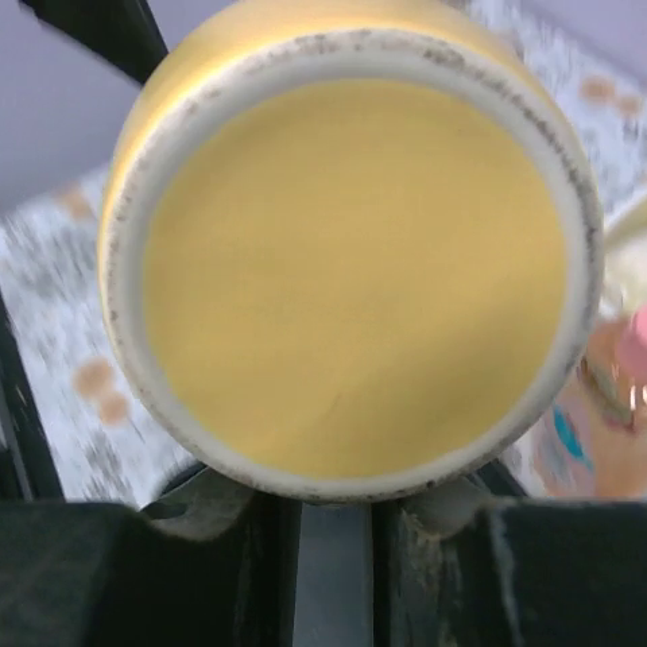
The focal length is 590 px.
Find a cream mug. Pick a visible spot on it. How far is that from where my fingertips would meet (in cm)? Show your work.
Where the fingertips would meet: pixel (331, 402), depth ≈ 14.9 cm
Cream mug: pixel (351, 235), depth ≈ 6.5 cm
Ahead = object depth - fingertip depth = 6.5 - 14.9 = -8.4 cm
Right of the fingertips ≈ 0.3 cm
Down from the fingertips ≈ -2.9 cm
Distance = sqrt(ahead^2 + right^2 + down^2) = sqrt((-8.4)^2 + 0.3^2 + (-2.9)^2) = 8.9 cm
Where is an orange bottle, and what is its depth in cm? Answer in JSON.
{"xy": [604, 432], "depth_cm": 31.4}
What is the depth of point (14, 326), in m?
0.570
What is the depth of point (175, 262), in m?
0.065
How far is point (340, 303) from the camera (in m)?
0.068
